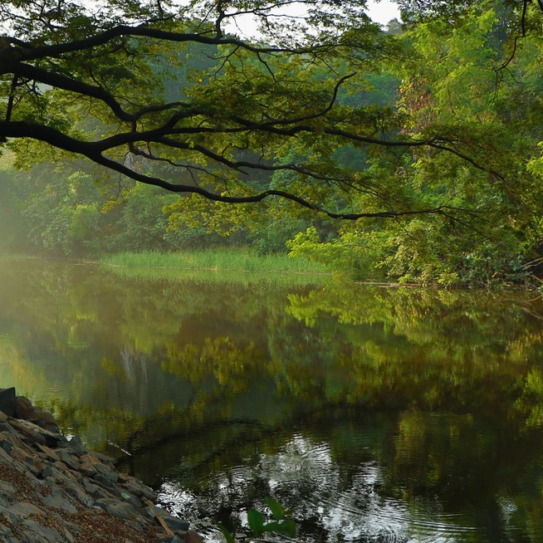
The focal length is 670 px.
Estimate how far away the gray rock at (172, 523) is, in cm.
527.3
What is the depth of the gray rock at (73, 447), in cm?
668.4
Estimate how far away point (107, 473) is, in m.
6.105
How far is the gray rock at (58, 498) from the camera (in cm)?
467.6
